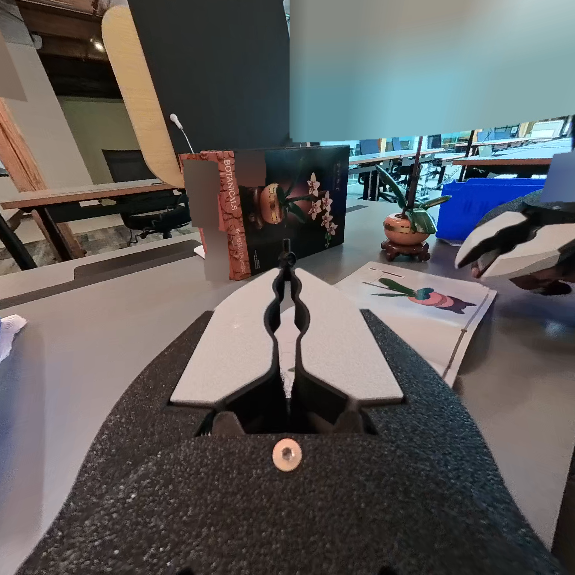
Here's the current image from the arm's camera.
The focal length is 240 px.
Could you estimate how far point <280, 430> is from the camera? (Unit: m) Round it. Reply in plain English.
Estimated at 0.18 m.

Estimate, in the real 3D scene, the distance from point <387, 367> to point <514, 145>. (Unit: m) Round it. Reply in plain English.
Around 6.71 m, point to point.

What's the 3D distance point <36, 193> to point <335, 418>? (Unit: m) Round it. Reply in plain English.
2.20 m or so.

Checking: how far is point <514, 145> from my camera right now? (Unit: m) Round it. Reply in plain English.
It's 4.53 m away.

